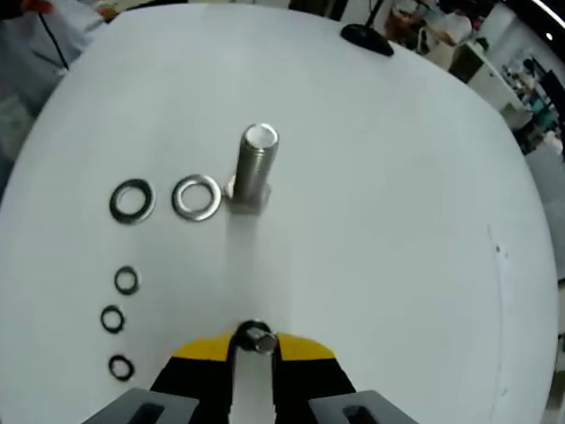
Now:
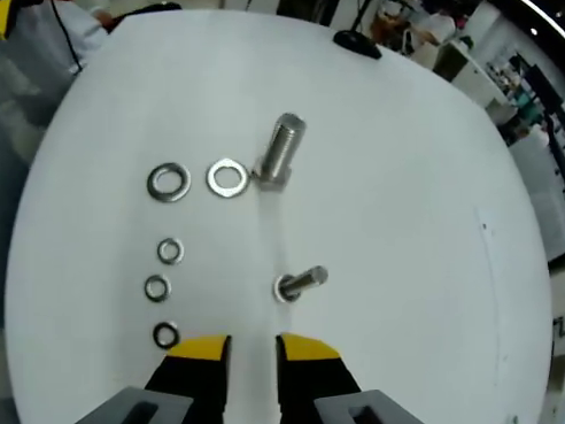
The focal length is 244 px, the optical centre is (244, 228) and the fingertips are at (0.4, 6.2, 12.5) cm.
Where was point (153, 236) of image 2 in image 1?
[111, 262]
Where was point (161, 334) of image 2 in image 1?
[116, 364]
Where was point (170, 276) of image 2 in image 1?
[127, 307]
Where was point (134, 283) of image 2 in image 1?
[93, 310]
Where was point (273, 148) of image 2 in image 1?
[242, 169]
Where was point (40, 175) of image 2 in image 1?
[15, 190]
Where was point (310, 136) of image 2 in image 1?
[297, 144]
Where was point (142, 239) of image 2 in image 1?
[102, 265]
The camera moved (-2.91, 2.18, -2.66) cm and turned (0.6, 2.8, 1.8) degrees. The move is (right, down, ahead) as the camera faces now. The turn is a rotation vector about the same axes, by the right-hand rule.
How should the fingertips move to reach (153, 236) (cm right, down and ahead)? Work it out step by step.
Match in image 1: (111, 262)
Lens distortion: too large to triangulate
Estimated depth ≈ 16.8 cm
Right of the camera ≈ -6.6 cm
Down from the camera ≈ 0.6 cm
Offset = (right, down, depth) - fingertips = (-6.6, 0.6, 16.8) - (0.4, 6.2, 12.5) = (-7.0, -5.6, 4.3) cm
Between the fingers? no
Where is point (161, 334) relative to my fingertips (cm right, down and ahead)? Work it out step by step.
Match in image 1: (116, 364)
Lens distortion: too large to triangulate
Estimated depth ≈ 14.4 cm
Right of the camera ≈ -5.5 cm
Down from the camera ≈ 7.0 cm
Offset = (right, down, depth) - fingertips = (-5.5, 7.0, 14.4) - (0.4, 6.2, 12.5) = (-5.9, 0.8, 1.9) cm
Between the fingers? no
